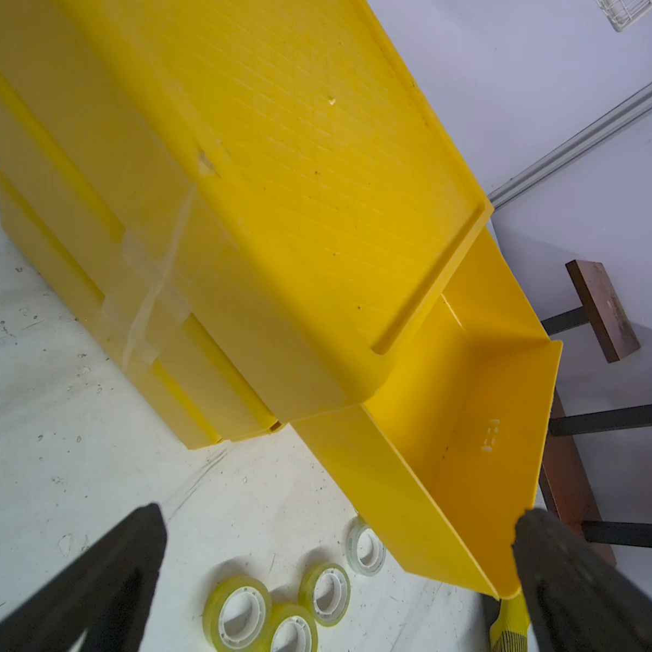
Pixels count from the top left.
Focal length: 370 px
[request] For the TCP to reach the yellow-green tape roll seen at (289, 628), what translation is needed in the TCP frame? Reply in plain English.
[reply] 0.044 meters to the left, 0.253 meters down and 0.097 meters forward from the fingertips.
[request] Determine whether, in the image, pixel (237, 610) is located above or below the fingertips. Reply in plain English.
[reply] Pixel (237, 610) appears below the fingertips in the image.
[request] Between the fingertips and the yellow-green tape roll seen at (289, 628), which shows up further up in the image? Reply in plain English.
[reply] In the image, the fingertips appear further up.
